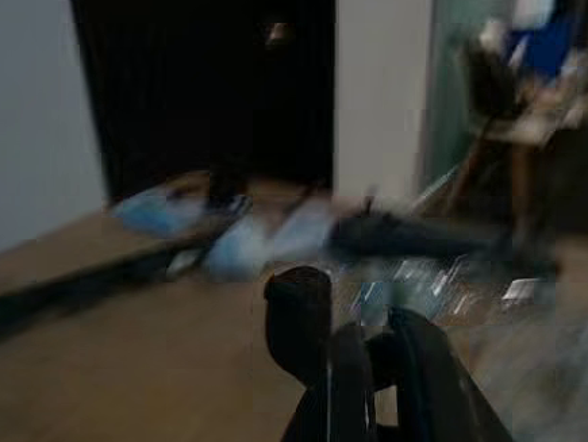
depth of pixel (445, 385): 77 millimetres.
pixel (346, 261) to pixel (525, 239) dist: 153 millimetres.
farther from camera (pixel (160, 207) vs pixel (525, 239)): Pixel (160, 207).
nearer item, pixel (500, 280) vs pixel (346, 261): Pixel (500, 280).
